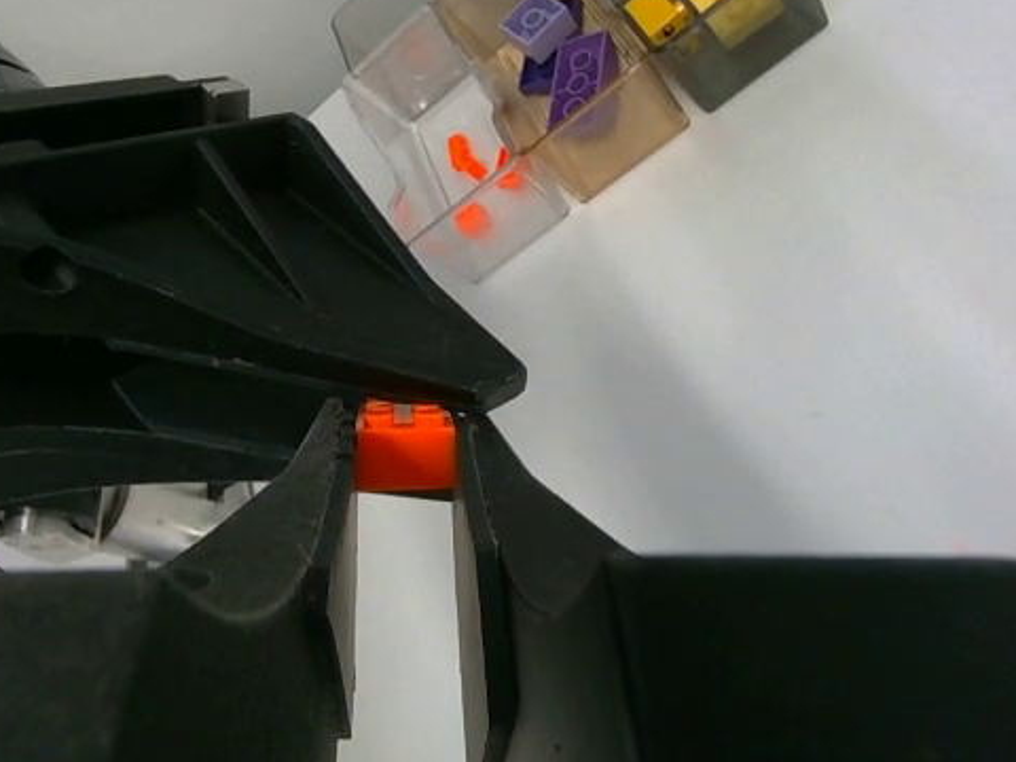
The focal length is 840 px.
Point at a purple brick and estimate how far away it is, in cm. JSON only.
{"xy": [540, 24], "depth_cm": 49.2}
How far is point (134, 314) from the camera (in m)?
0.140
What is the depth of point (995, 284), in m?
0.326
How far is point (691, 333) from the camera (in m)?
0.399
